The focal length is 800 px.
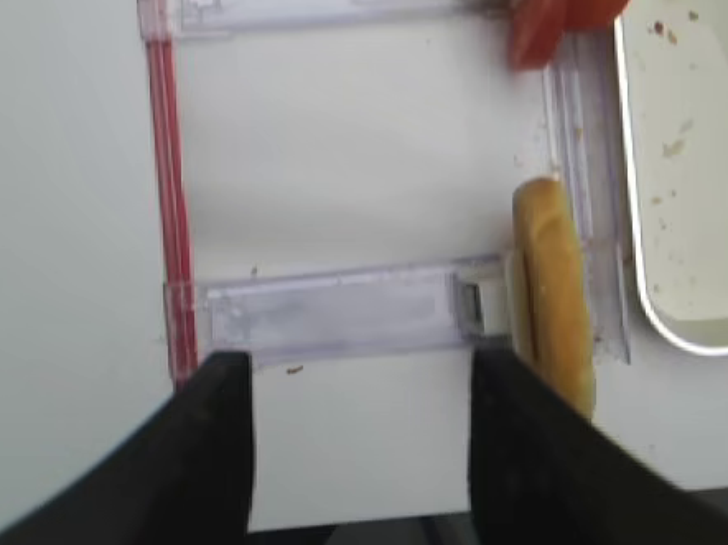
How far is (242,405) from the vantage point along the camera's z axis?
110 mm

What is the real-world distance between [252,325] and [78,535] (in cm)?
26.6

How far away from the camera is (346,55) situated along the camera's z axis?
33.3 cm

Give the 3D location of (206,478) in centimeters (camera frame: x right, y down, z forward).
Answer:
(-1.7, 2.3, 9.2)

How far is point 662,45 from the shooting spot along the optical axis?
0.338m

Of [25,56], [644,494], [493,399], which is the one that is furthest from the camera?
[25,56]

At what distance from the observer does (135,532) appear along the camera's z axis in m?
0.072

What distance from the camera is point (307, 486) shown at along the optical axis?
0.342 metres

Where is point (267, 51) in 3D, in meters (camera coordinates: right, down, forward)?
(-0.040, -0.092, 0.331)

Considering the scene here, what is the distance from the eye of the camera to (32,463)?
0.336m

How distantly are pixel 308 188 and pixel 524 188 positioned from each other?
0.099 metres

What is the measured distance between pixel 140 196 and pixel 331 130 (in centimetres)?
8.4

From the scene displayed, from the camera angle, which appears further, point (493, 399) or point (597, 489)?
point (493, 399)

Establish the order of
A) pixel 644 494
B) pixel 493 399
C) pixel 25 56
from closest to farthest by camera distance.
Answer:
pixel 644 494 → pixel 493 399 → pixel 25 56

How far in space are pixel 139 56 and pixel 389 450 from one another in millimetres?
194

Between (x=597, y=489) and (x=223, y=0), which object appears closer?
(x=597, y=489)

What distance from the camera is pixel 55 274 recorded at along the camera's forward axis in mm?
332

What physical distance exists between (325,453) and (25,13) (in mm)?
219

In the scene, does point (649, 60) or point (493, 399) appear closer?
point (493, 399)

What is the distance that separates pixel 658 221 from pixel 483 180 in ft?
0.247

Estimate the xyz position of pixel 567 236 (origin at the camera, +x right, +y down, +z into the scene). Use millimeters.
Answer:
(63, -11, 252)

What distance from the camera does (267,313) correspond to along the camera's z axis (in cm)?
33.7

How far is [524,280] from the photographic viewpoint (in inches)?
11.27
